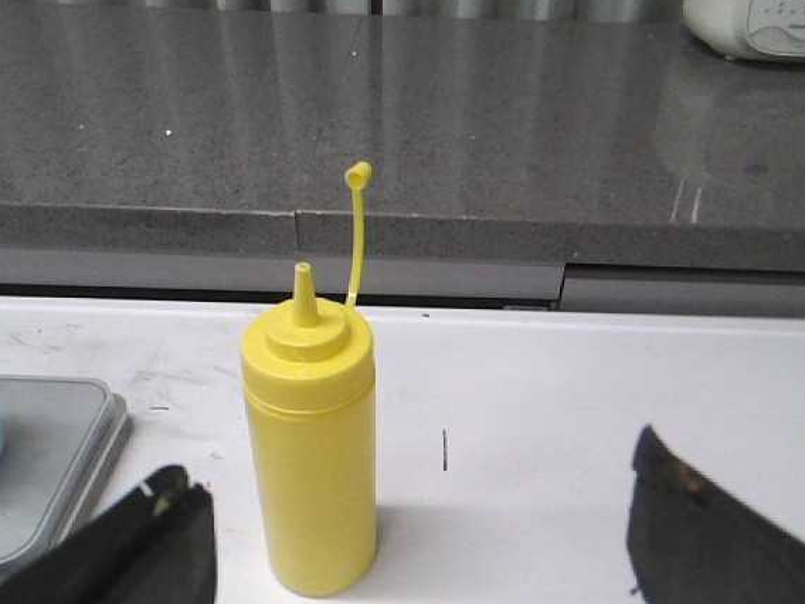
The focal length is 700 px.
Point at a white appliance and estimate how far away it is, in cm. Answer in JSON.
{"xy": [744, 26], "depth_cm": 82.4}
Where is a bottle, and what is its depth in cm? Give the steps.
Pixel: (308, 349)
Edge pixels: (245, 382), (375, 379)
Size in pixels = sqrt((375 - 245)**2 + (382 - 379)**2) = 130 px
Real size ~ 5.8 cm
Distance = focal length * real size / size in pixels = 700 * 5.8 / 130 = 31.2 cm
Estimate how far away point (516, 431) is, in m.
0.498
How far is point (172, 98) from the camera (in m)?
0.737
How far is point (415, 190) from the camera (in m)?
0.583
